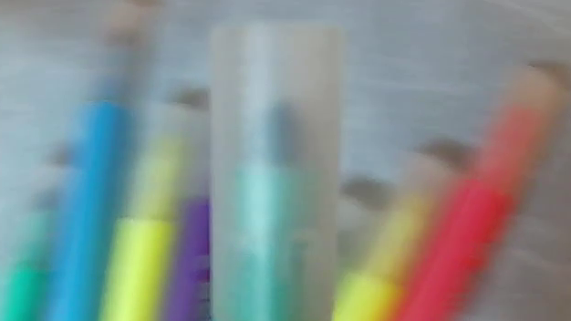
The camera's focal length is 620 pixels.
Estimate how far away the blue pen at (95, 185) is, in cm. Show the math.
True size: about 1.6 cm
Endpoints: (73, 181), (121, 190)
Size in pixels = sqrt((121 - 73)^2 + (190 - 181)^2) = 49 px
Depth = focal length * true size / size in pixels = 620 * 1.6 / 49 = 20.2 cm
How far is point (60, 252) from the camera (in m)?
0.191
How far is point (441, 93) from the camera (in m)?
0.171
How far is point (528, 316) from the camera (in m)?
0.160
